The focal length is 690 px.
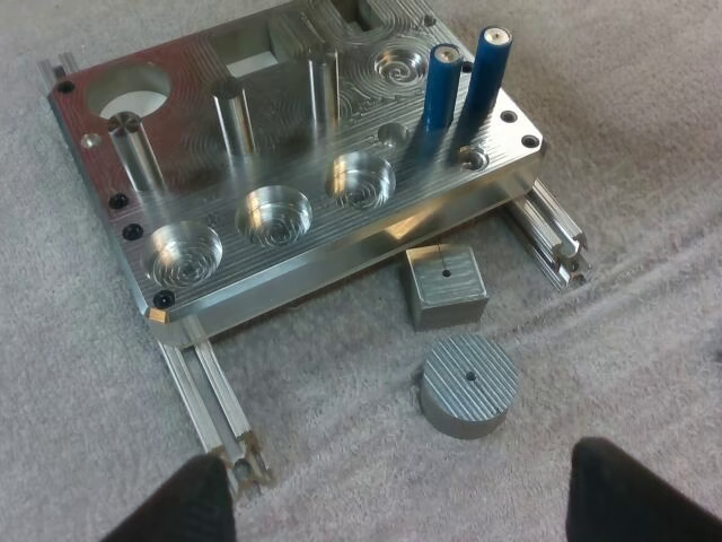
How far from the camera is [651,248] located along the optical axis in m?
0.434

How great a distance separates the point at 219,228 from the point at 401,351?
12.2cm

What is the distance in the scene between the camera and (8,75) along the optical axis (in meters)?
0.491

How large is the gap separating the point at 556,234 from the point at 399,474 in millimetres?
171

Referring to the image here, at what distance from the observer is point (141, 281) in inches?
13.66

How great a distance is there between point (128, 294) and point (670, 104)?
15.46 inches

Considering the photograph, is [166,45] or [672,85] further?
[672,85]

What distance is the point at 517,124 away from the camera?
40.7 centimetres

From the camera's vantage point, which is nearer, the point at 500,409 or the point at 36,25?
the point at 500,409

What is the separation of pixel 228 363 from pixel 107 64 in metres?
0.197

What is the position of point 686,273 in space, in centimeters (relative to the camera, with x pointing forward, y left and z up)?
(42.5, -19.1, 0.6)

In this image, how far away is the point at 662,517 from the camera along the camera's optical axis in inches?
3.11

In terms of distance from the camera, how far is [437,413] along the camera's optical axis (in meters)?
0.358

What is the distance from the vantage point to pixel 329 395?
37.9 cm

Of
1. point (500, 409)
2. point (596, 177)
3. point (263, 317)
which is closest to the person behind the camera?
point (500, 409)

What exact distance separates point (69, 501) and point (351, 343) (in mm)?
165

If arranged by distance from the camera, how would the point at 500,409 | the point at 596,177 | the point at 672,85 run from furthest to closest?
the point at 672,85
the point at 596,177
the point at 500,409

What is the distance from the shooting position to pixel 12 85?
0.487 meters

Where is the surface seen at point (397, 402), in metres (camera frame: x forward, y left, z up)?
(0.378, -0.012, -0.066)

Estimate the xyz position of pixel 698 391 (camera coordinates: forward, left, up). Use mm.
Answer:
(387, -181, -60)

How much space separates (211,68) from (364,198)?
0.433 feet

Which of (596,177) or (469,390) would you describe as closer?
(469,390)

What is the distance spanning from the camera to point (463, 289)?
1.254 feet
